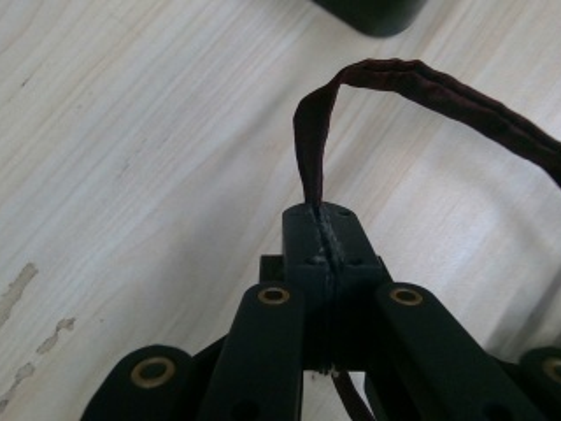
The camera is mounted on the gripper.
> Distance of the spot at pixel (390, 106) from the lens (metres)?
0.167 metres.
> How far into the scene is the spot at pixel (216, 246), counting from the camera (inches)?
6.2 inches.
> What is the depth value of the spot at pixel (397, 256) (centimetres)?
15.9 centimetres.
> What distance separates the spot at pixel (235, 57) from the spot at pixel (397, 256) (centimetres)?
11.1 centimetres.
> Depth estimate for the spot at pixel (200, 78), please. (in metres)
0.165 metres.
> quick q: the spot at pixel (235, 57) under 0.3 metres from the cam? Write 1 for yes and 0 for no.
1
